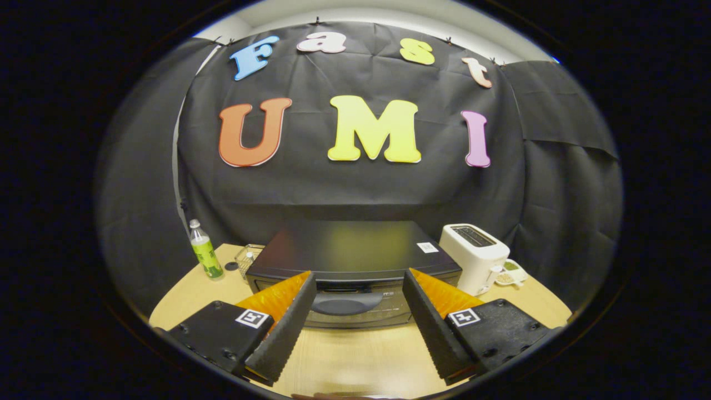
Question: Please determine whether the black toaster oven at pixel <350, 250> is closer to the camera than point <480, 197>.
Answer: yep

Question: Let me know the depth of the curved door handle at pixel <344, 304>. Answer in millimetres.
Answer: 193

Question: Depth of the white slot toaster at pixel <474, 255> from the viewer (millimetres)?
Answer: 317

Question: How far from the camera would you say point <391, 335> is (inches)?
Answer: 10.5

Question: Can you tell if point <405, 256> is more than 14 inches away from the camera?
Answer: nope

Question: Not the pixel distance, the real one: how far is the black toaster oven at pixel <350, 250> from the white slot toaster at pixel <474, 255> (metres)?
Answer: 0.263

